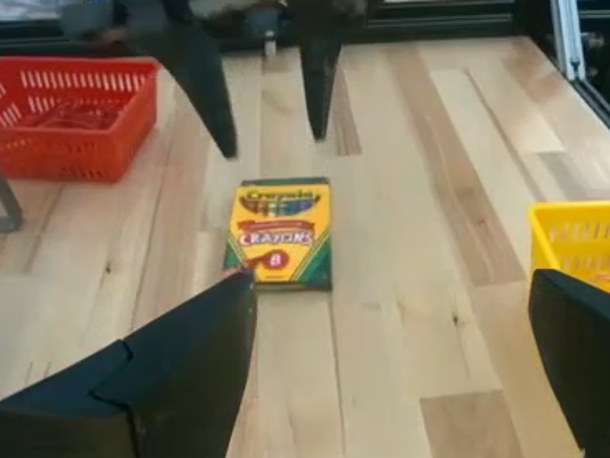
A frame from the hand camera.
Does the box @ [279, 214] measure less than 5.1 inches in width?
=> yes
Looking at the picture, would you say the red basket @ [22, 87] is left or right of the box @ [279, 214]?
=> left
Given the box @ [279, 214], is the red basket @ [22, 87] down or up from it in the picture?
=> up
